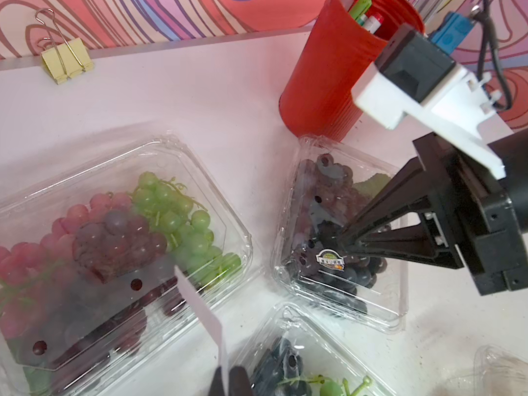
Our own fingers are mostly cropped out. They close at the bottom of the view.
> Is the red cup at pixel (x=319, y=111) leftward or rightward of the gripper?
Right.
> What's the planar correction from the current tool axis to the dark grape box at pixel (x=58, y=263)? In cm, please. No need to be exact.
13 cm to the left; 7 cm down.
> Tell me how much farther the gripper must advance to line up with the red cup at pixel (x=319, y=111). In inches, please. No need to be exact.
14 in.
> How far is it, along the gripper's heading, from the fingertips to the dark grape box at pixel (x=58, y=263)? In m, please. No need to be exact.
0.15 m.
